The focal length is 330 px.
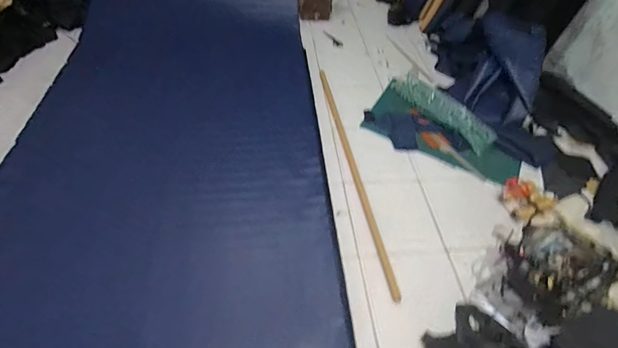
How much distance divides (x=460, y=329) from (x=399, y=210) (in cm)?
54.7

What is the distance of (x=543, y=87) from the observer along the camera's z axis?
7.765ft

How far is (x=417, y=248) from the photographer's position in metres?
1.45

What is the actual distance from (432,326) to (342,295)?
350 mm

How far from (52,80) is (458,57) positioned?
2550 millimetres

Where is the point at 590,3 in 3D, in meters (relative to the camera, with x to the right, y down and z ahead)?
(1.718, -1.036, 2.037)

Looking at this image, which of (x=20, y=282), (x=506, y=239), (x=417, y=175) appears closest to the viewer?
(x=20, y=282)

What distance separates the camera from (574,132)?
2.10 m

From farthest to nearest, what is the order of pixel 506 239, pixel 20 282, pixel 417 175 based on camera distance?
pixel 417 175, pixel 506 239, pixel 20 282

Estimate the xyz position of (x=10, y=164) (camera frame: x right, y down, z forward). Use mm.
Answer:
(-1419, -47, 1590)

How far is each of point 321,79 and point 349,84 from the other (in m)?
0.19

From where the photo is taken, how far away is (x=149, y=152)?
166.3 cm

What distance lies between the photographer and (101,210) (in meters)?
1.48

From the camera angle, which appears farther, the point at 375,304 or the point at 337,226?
the point at 337,226

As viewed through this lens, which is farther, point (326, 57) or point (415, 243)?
point (326, 57)

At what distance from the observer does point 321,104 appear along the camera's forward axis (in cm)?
205.9

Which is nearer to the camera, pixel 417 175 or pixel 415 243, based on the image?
pixel 415 243

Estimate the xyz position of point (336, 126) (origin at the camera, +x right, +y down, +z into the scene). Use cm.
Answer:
(15.7, -27.6, 194.0)

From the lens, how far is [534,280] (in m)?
1.05

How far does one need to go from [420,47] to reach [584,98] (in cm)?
113.1

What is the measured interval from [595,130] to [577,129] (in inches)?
3.42

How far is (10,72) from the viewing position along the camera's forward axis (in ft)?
6.78

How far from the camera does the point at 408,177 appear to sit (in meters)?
1.74
